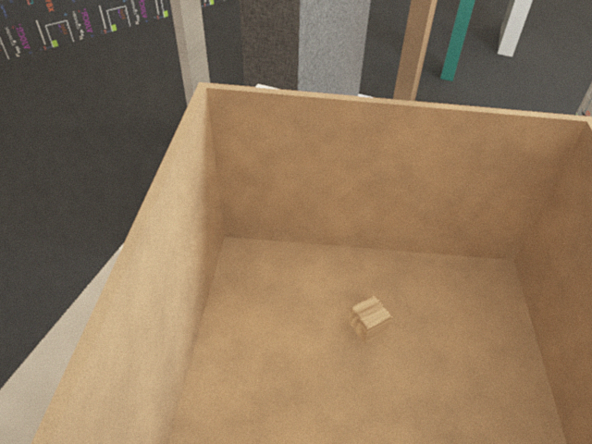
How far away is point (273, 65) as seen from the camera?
1.123m

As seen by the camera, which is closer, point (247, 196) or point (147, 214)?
point (147, 214)

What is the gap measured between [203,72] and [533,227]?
5.341 ft

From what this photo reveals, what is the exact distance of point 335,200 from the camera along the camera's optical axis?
1.888 feet

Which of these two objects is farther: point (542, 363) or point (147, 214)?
point (542, 363)

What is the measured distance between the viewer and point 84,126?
2.116 m

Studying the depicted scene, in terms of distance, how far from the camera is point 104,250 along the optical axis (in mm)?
1637

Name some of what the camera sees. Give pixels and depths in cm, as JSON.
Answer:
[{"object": "cube", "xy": [369, 318], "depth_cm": 51.7}]

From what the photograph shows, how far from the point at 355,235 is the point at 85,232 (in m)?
1.329

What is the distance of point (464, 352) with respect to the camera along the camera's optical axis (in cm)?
52.5

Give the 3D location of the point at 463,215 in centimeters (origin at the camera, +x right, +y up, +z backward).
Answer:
(20.3, 0.8, -57.2)

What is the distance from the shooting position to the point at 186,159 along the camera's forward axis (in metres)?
0.439

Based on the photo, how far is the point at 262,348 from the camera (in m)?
0.527

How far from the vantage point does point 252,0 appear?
1035 millimetres

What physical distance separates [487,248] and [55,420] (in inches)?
20.26

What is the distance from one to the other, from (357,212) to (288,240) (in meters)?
0.104

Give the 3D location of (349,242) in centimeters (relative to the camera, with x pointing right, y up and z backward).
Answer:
(7.0, -2.7, -62.6)
